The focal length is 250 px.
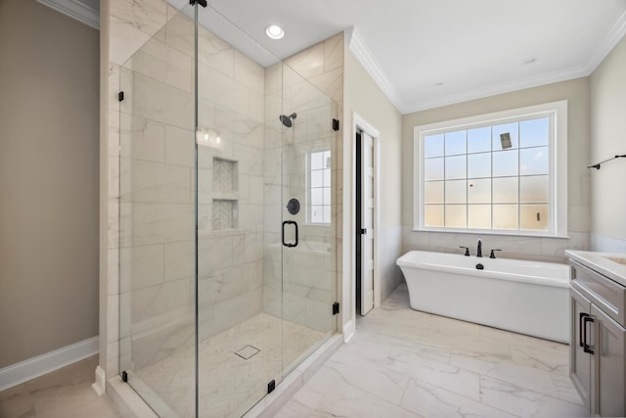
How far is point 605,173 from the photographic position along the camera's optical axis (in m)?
2.45

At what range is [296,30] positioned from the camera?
2273 mm

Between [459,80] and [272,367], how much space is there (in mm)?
3631

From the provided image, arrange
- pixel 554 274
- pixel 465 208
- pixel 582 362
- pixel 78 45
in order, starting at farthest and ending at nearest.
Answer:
pixel 465 208
pixel 554 274
pixel 78 45
pixel 582 362

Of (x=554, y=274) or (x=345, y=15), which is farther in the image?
(x=554, y=274)

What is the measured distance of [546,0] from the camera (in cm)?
191

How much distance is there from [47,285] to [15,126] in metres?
1.11

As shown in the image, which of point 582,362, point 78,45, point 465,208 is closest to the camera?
point 582,362

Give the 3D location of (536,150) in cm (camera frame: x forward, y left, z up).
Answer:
(316, -277, 73)

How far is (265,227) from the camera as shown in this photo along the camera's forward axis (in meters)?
2.23

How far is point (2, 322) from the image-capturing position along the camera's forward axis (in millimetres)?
1651

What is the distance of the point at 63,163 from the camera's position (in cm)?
189

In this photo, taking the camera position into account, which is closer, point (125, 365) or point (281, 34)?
point (125, 365)

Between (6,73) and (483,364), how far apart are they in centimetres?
391

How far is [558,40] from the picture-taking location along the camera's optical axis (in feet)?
7.79

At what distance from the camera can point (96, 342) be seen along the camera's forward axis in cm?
203

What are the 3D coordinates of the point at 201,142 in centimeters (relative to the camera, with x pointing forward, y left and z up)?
(160, 70, 42)

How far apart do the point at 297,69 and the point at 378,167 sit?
1.38 meters

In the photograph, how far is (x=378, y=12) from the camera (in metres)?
2.05

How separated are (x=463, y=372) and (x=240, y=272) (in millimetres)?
1869

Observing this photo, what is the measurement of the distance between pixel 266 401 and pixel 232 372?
36 centimetres

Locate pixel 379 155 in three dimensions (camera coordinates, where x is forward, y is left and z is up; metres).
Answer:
(3.05, -0.79, 0.65)

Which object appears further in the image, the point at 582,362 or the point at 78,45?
the point at 78,45
